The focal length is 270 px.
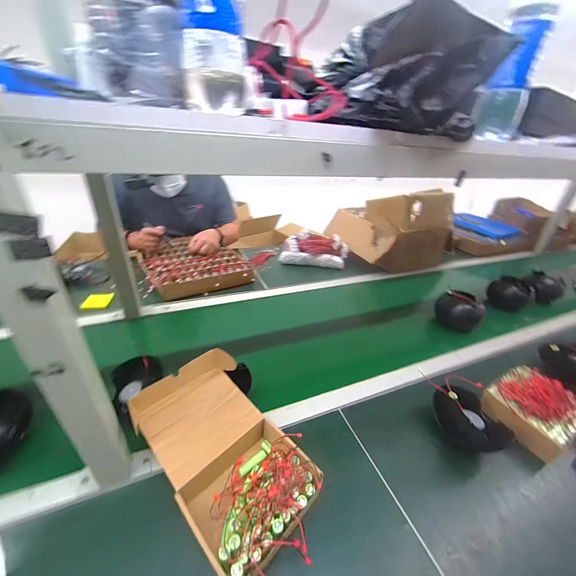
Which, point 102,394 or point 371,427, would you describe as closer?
point 102,394

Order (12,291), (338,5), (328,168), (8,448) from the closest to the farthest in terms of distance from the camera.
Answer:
(12,291), (328,168), (8,448), (338,5)

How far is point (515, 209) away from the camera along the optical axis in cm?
145.7

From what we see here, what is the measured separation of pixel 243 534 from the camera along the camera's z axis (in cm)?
33.8

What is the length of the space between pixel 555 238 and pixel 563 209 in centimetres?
17.2

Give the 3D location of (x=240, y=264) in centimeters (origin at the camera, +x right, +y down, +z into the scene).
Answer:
(-17.0, -8.4, 97.0)

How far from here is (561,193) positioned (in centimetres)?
127.1

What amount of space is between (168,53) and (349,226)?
1.07 meters

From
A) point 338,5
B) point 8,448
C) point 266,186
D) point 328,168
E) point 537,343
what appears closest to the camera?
point 328,168

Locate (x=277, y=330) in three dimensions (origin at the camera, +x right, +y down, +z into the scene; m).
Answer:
(-0.034, 0.143, 0.906)

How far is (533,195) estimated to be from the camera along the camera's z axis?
1417 mm

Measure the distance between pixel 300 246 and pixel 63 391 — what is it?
945 mm

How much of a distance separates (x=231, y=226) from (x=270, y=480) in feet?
3.24

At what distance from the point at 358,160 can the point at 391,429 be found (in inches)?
19.16

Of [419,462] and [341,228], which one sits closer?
[419,462]

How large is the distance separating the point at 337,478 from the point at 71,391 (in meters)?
0.41

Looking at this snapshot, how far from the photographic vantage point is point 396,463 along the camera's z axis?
47.7 cm

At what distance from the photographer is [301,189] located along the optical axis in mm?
1862

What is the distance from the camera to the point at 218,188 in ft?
3.87

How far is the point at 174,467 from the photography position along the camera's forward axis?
0.40 meters

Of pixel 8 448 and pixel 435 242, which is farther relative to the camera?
pixel 435 242

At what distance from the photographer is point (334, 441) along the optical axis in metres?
0.51

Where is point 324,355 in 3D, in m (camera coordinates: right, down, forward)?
(0.117, 0.214, 0.867)
